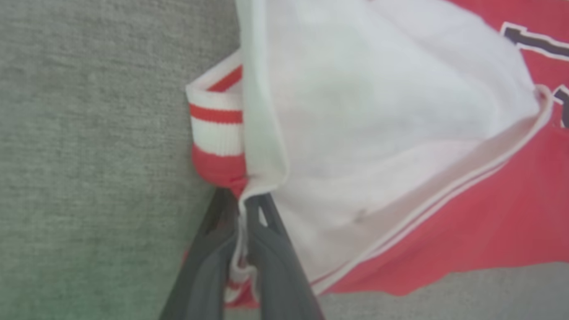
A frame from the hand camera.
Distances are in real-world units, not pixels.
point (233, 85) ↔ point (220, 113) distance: 0.4 inches.
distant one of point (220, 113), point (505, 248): Point (505, 248).
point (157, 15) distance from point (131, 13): 0.3 inches.
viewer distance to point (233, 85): 3.7 inches.
